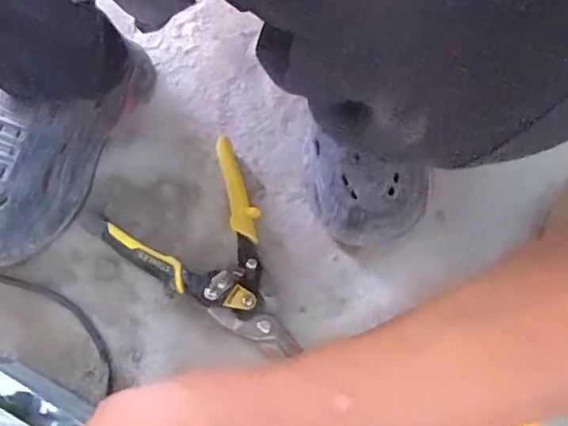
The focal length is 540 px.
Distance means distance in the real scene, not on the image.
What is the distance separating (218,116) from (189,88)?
0.053 metres

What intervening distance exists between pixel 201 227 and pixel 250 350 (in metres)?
0.128

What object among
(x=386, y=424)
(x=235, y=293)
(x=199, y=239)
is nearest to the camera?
(x=386, y=424)

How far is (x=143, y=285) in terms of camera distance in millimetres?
488

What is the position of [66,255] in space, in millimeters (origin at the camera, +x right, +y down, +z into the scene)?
(-197, 38, 492)

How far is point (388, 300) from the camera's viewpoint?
486mm

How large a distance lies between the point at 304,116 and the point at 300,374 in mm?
362

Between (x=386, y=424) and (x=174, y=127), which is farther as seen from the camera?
(x=174, y=127)

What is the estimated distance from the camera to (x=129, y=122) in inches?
21.88

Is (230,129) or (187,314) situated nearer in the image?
(187,314)

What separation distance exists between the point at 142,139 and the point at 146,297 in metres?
0.165

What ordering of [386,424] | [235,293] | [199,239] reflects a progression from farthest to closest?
[199,239] → [235,293] → [386,424]

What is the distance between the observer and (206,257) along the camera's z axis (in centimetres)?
50.5

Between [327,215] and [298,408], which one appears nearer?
[298,408]

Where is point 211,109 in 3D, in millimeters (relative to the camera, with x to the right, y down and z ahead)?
(-77, -109, 574)

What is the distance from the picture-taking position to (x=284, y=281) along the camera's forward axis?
1.613 ft

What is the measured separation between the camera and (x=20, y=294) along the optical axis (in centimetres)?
48.5

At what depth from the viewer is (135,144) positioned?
0.548 metres

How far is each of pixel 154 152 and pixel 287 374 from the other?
344 mm

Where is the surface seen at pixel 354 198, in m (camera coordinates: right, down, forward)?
(0.063, -0.013, 0.484)

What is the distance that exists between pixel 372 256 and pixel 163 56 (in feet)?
1.071

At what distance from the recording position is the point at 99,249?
49.9 centimetres

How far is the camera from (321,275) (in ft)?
1.636
